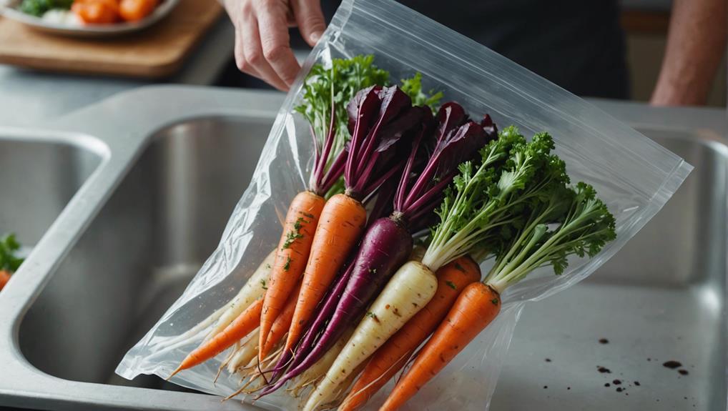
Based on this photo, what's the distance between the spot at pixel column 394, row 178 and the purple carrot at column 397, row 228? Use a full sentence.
The spot at pixel column 394, row 178 and the purple carrot at column 397, row 228 sit about 0.074 metres from each other.
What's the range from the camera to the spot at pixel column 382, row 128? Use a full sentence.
Measured from the camera, the spot at pixel column 382, row 128 is 0.969 metres away.
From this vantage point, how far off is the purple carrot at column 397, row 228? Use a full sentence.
The purple carrot at column 397, row 228 has a depth from the camera of 0.926 metres.
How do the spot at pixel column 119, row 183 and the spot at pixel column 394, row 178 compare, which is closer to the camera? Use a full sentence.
Of the spot at pixel column 119, row 183 and the spot at pixel column 394, row 178, the lower depth value goes to the spot at pixel column 394, row 178.
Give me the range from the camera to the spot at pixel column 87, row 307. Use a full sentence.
The distance from the camera to the spot at pixel column 87, row 307 is 1.105 metres.
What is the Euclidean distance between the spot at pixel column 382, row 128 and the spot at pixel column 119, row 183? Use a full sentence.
Going straight from the spot at pixel column 382, row 128 to the spot at pixel column 119, row 183 covers 0.331 metres.
